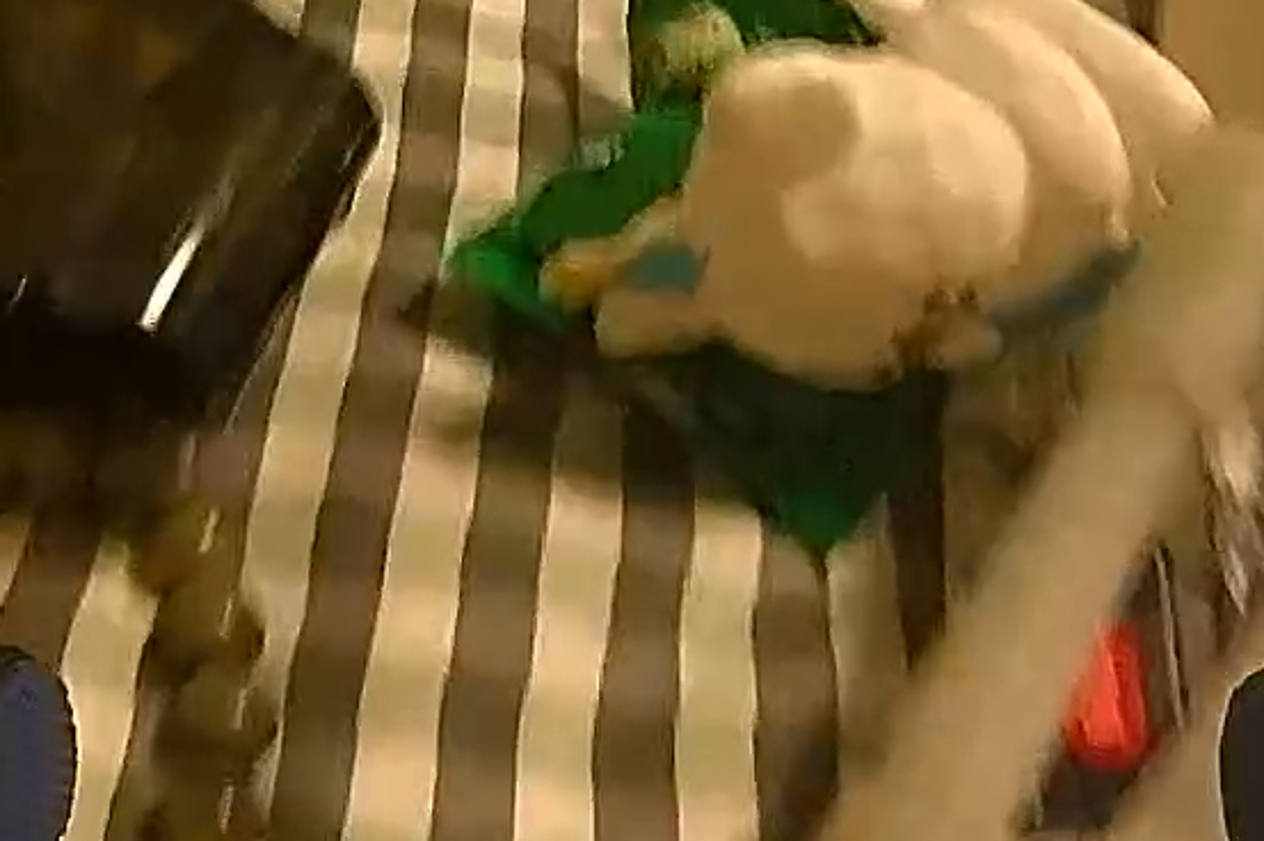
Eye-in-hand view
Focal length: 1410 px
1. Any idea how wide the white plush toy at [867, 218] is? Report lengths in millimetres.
44 mm.
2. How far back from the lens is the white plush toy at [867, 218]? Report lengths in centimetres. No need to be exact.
15 cm.
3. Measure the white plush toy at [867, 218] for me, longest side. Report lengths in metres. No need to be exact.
0.07 m.
